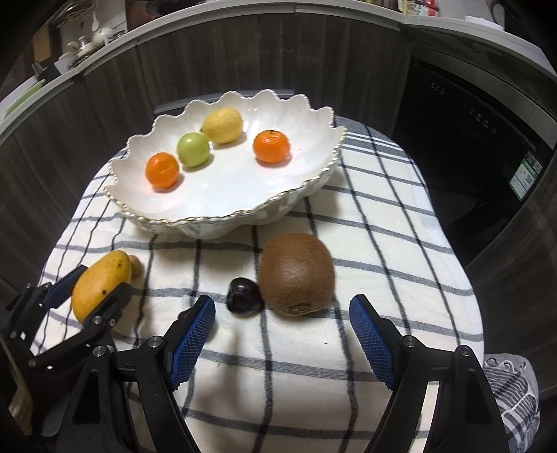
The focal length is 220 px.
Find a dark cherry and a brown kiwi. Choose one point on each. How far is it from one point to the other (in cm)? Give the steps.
Dark cherry: at (243, 296), depth: about 15.2 cm
Brown kiwi: at (297, 273), depth: about 13.6 cm
Gap across the image: about 4.3 cm
Depth gap = 15.2 - 13.6 = 1.6 cm
Total distance = sqrt(gap across the image^2 + depth gap^2) = sqrt(4.3^2 + 1.6^2) = 4.6 cm
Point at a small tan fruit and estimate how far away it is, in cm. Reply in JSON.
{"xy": [136, 266], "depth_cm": 17.8}
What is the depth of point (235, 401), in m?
0.122
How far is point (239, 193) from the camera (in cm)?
23.5
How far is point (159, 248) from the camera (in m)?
0.200
